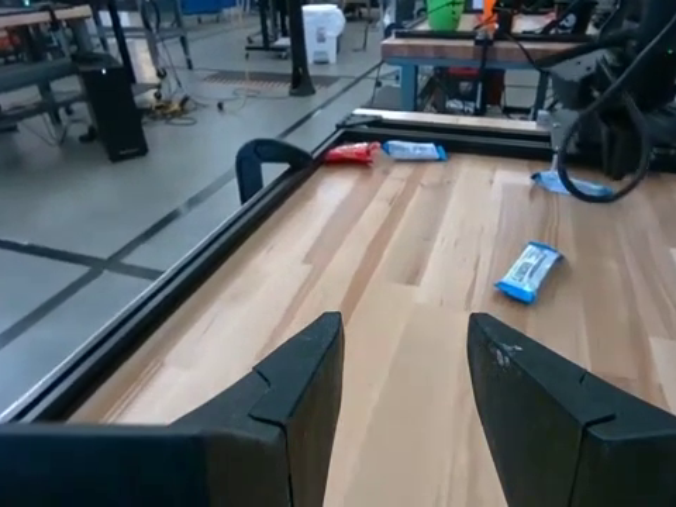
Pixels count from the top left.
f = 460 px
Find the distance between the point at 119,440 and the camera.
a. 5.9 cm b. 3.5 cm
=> b.
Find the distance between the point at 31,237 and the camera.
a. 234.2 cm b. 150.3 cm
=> a.
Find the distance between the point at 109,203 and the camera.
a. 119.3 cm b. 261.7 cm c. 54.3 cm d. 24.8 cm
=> b.
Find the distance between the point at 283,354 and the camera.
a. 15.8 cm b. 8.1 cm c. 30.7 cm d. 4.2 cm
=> b.
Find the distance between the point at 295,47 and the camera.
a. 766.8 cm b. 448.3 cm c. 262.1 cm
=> b.
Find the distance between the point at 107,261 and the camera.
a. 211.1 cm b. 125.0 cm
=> a.
